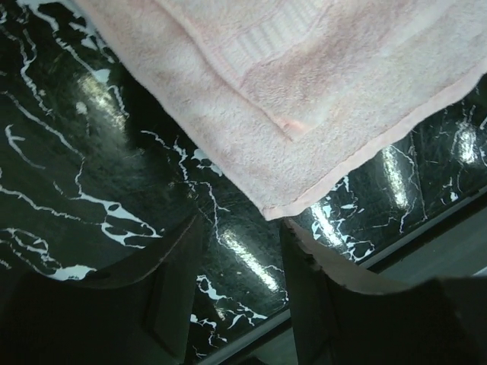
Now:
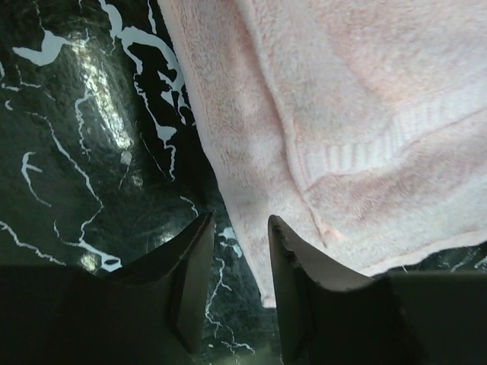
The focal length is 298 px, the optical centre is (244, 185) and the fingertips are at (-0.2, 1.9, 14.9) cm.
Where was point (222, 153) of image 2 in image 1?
[152, 76]
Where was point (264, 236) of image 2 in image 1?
[230, 147]
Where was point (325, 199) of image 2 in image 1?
[259, 88]
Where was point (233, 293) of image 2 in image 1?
[233, 214]
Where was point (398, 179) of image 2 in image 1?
[326, 49]
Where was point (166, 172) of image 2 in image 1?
[119, 111]
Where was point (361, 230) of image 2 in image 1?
[310, 109]
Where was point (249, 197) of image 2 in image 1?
[195, 110]
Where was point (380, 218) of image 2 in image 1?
[319, 89]
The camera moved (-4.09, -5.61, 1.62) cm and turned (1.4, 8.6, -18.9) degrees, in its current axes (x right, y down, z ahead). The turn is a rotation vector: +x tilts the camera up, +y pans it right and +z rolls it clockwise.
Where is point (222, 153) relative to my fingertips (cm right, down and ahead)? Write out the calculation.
Match in image 1: (152, 76)
Lens distortion: small
With the camera's turn undone = (152, 76) rotated by (-1.4, -8.6, 18.9) degrees = (144, 47)
Parallax in y = 47 - 153 = -106 px
Pixels from centre = 47 - 185 = -138 px
Depth = (focal length * move down - pixels from centre * move ahead) / parallax = (298 * (-5.61) - (-138) * 1.62) / (-106) = (-1671.78 - (-223.56)) / (-106) = -1448.22 / (-106) = 13.7 cm
Right of the camera = (x - centre x) * depth / focal length = (222 - 244) * 13.7 / 298 = -1.0 cm
Down from the camera = (y - centre y) * depth / focal length = (153 - 185) * 13.7 / 298 = -1.5 cm
Offset = (right, down, depth) - fingertips = (-1.0, -1.5, 13.7) - (-0.2, 1.9, 14.9) = (-0.8, -3.4, -1.2) cm
Is that point where the fingertips would close? no
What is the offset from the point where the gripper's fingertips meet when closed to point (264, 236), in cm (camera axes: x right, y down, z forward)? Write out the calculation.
Match in image 1: (230, 147)
Lens distortion: small
With the camera's turn undone = (230, 147) rotated by (-1.4, -8.6, 18.9) degrees = (198, 144)
Parallax in y = 144 - 236 = -92 px
Pixels from centre = 144 - 185 = -41 px
Depth = (focal length * move down - pixels from centre * move ahead) / parallax = (298 * (-5.61) - (-41) * 1.62) / (-92) = (-1671.78 - (-66.42)) / (-92) = -1605.36 / (-92) = 17.4 cm
Right of the camera = (x - centre x) * depth / focal length = (264 - 244) * 17.4 / 298 = 1.2 cm
Down from the camera = (y - centre y) * depth / focal length = (236 - 185) * 17.4 / 298 = 3.0 cm
Offset = (right, down, depth) - fingertips = (1.2, 3.0, 17.4) - (-0.2, 1.9, 14.9) = (1.4, 1.1, 2.5) cm
Is that point where the fingertips would close? no
